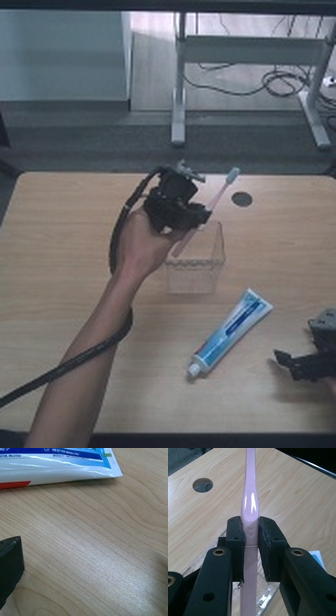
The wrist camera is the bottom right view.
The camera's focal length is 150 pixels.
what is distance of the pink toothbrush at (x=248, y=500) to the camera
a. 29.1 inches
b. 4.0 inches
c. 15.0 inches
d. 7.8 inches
b

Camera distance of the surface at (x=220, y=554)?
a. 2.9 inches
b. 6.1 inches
a

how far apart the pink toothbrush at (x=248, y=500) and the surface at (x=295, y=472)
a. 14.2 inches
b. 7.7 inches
a

